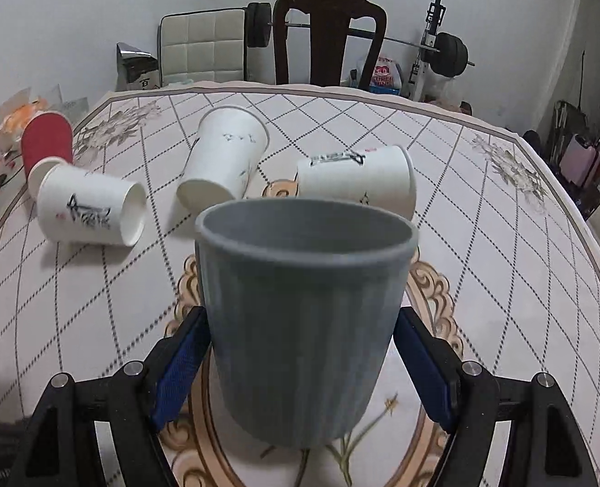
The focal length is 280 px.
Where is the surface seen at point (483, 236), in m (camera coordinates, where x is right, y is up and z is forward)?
(0.192, 0.006, 0.252)

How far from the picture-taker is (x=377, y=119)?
0.386m

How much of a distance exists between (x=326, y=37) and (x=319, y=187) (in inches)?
37.44

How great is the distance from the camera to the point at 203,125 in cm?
22.5

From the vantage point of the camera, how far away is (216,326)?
9.5 cm

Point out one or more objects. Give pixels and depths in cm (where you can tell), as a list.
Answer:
- red cup (47, 144)
- tablecloth (510, 273): 22.4 cm

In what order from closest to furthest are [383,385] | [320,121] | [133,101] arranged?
[383,385]
[320,121]
[133,101]

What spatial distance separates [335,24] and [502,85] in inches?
79.26

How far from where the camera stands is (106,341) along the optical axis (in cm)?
16.0

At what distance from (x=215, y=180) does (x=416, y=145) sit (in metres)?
0.283

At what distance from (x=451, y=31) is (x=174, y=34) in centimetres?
192.5

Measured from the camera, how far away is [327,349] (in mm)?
83

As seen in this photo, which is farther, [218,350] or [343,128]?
[343,128]

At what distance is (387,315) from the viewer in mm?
92

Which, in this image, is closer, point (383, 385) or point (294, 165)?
point (383, 385)

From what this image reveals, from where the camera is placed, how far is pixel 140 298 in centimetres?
18.5

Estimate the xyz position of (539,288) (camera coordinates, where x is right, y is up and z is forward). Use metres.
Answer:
(0.249, -0.050, 0.213)

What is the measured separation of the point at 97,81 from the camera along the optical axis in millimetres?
626
